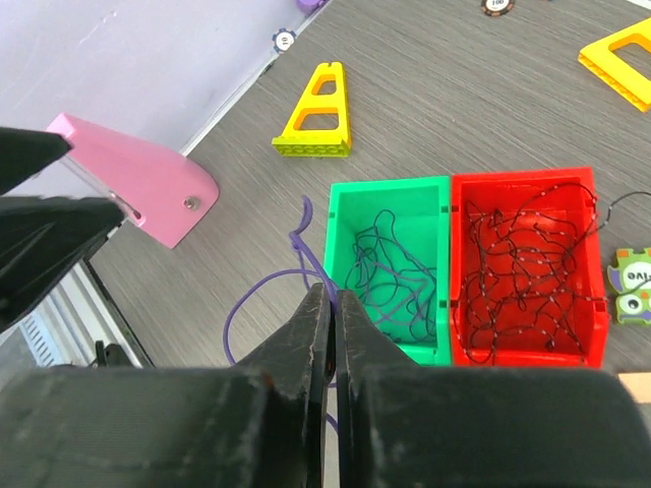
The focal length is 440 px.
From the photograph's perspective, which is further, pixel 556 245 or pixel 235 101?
pixel 235 101

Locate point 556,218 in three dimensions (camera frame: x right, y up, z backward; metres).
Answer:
(0.228, 0.026, -0.423)

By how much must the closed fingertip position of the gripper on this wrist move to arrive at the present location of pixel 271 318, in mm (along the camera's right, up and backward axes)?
(-66, -71, -375)

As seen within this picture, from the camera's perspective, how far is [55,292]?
663 millimetres

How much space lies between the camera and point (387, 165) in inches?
20.91

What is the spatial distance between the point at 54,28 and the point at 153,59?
0.402ft

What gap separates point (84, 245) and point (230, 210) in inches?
14.33

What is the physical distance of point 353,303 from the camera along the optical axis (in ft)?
0.401

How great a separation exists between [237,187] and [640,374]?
49.5 centimetres

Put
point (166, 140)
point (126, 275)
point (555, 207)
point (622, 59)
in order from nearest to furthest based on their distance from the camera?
point (555, 207)
point (622, 59)
point (126, 275)
point (166, 140)

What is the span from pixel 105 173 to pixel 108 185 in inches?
0.62

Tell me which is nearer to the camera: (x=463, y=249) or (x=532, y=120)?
(x=463, y=249)

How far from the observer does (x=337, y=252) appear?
0.445 meters

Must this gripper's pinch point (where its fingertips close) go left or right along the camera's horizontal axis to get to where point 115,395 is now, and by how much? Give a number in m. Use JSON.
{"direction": "left", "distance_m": 0.018}

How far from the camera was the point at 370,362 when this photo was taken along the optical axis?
83mm

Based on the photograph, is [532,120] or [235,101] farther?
[235,101]

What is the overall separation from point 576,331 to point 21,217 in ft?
1.384

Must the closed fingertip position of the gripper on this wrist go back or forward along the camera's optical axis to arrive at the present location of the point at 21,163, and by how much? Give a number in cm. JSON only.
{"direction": "forward", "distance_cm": 13.5}

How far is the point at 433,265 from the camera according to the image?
469 mm

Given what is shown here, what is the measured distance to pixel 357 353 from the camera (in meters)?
0.087

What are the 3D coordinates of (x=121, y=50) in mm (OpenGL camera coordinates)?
(-264, 251, -576)

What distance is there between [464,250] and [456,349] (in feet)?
0.311

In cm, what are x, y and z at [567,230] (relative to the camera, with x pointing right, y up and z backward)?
(23.7, 1.3, -42.0)

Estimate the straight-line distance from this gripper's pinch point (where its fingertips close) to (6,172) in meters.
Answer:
0.250

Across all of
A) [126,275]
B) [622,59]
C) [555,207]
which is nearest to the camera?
[555,207]

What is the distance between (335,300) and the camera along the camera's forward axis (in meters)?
0.127

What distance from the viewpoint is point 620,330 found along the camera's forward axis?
39.1cm
